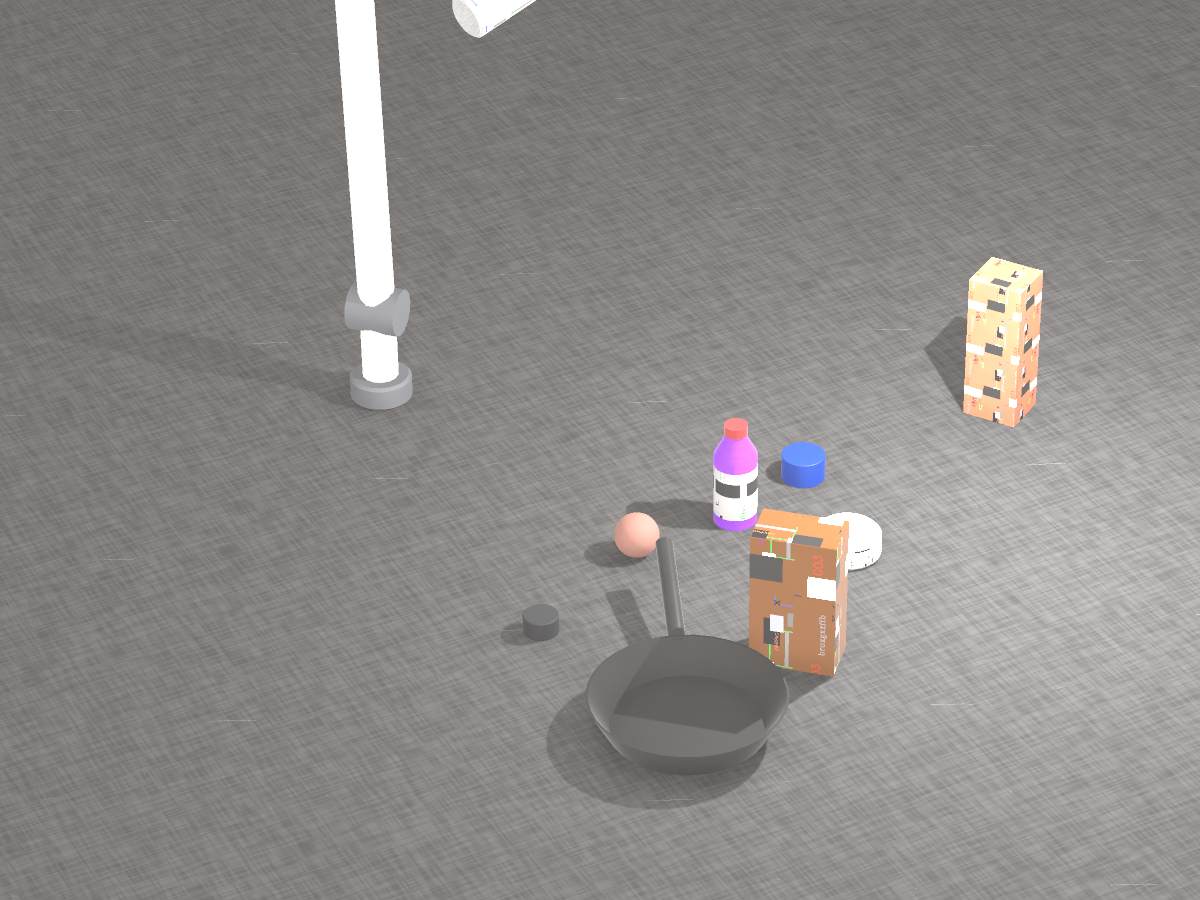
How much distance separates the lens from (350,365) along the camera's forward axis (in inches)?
210.90

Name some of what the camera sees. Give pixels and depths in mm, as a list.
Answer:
- box (799, 590): 4699 mm
- pan (686, 694): 4721 mm

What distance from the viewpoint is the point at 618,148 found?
585.4 centimetres

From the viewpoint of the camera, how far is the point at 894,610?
4867 millimetres

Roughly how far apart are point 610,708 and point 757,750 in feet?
0.625

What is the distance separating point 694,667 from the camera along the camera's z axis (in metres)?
4.752

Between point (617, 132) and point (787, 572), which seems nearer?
point (787, 572)

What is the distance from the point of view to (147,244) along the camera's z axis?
5.635 meters

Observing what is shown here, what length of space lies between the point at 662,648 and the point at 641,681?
1.86 inches

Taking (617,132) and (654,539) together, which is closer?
(654,539)

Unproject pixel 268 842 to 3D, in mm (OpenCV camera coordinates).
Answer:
(-376, 446, 4503)

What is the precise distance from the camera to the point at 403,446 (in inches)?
204.25

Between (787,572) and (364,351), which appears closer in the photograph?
(787,572)

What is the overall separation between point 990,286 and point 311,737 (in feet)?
3.614

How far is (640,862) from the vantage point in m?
4.466

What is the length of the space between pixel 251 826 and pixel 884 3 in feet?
7.275

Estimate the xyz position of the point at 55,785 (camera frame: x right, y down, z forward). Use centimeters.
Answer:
(-63.1, 38.9, 459.6)

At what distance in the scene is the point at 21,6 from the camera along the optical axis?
6264 mm
